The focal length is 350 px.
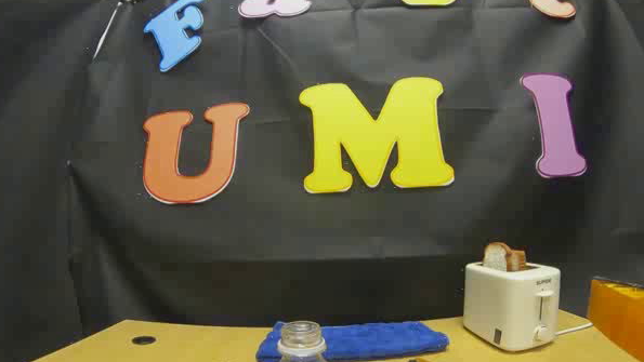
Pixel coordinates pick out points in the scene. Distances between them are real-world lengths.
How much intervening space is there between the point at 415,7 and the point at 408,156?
0.51m

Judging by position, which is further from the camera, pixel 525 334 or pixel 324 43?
pixel 324 43

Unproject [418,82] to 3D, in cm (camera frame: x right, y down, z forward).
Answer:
(22.4, -26.8, 76.6)

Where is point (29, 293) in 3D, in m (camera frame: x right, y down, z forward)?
(-0.733, 0.284, 0.589)

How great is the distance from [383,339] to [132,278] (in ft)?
2.05

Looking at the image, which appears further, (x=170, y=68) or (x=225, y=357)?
(x=170, y=68)

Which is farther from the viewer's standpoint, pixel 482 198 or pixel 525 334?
pixel 482 198

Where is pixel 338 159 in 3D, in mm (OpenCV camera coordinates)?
(35, -54, 745)

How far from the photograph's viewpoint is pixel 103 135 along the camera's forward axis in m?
0.83

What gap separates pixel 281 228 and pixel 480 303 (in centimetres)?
43.5

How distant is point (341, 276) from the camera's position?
27.12 inches

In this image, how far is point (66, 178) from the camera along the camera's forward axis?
2.569 ft

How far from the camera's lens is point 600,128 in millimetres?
683

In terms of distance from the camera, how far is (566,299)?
0.61m

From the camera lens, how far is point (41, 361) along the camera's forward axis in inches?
14.39

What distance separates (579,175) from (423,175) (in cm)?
42.2

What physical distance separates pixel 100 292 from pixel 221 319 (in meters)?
0.36

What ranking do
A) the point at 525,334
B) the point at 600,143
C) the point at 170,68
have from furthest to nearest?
the point at 170,68 → the point at 600,143 → the point at 525,334

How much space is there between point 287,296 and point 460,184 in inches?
18.31

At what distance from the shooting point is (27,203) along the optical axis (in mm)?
649

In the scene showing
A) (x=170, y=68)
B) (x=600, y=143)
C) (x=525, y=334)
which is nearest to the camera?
(x=525, y=334)

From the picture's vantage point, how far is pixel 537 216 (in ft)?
2.30

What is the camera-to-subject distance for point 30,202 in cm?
65.9
